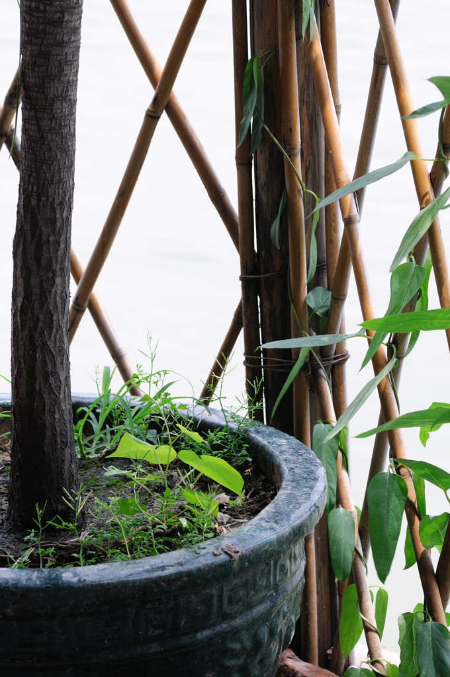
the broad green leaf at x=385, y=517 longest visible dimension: 0.15 m
